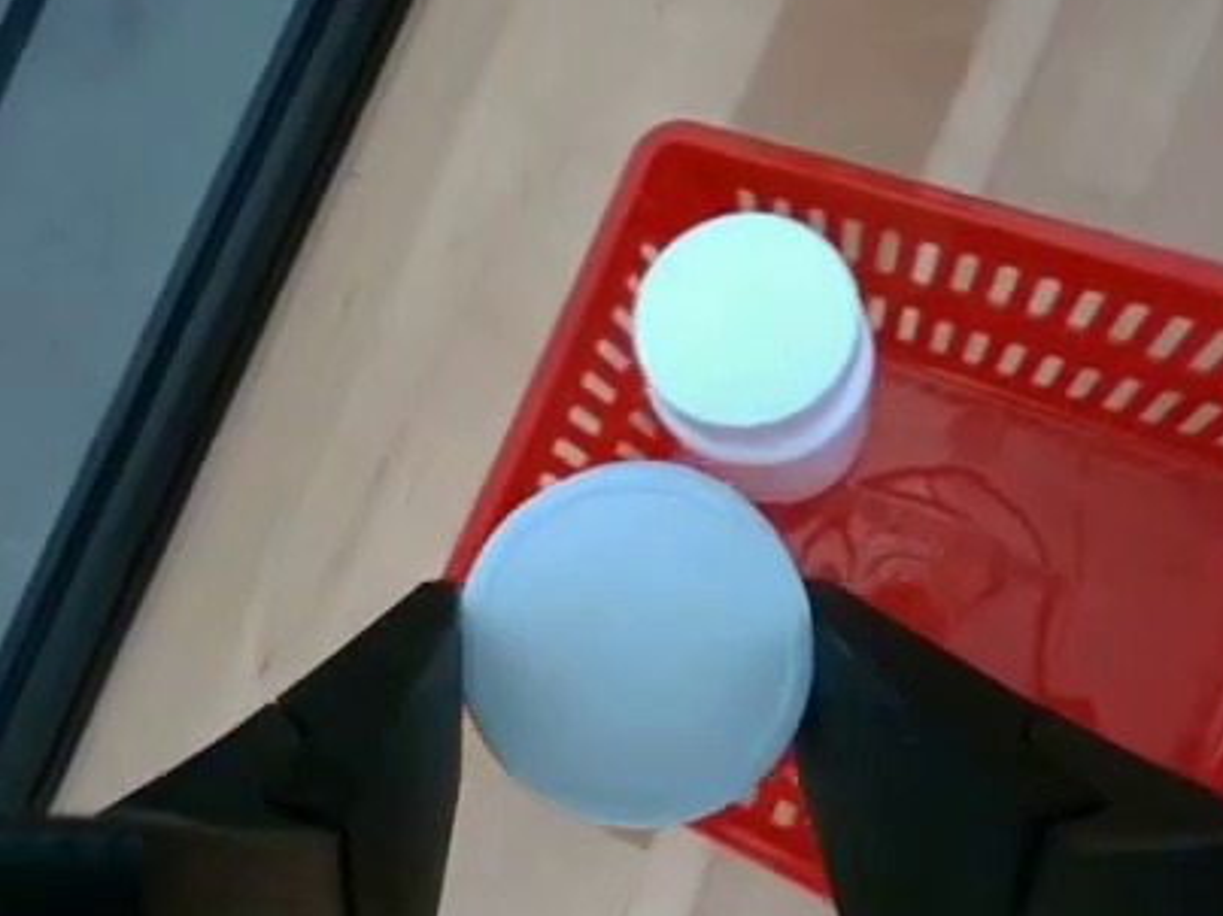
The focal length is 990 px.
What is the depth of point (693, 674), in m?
0.09
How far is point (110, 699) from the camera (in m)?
0.25
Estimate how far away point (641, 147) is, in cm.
17.1
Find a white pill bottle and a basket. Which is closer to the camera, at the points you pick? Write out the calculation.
White pill bottle: pixel (751, 326), depth ~ 14.4 cm
Basket: pixel (1169, 498), depth ~ 18.9 cm
Comparison: 14.4 < 18.9
Answer: white pill bottle
